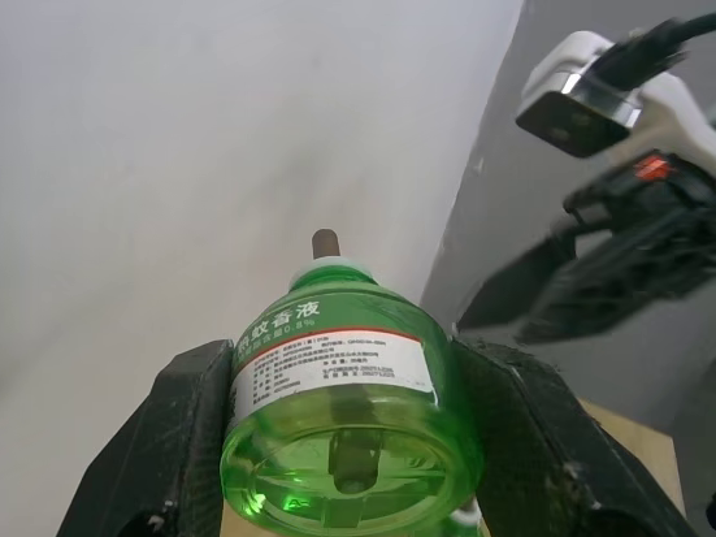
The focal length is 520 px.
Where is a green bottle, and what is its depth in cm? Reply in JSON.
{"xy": [350, 441], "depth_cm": 7.5}
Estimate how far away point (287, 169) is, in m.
0.283
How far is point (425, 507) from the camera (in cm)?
8.7
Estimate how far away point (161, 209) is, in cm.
20.9
